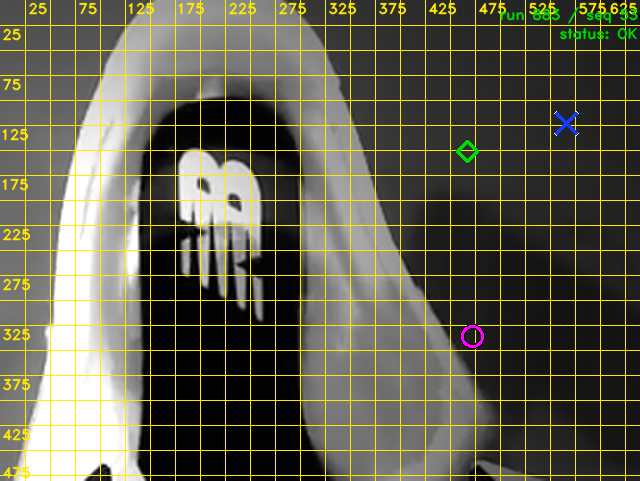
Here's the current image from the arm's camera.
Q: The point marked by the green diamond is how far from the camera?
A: About 24.7 cm
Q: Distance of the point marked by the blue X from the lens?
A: About 27.0 cm
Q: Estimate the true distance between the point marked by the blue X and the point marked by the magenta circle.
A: About 14.6 cm
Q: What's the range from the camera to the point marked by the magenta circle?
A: About 23.7 cm
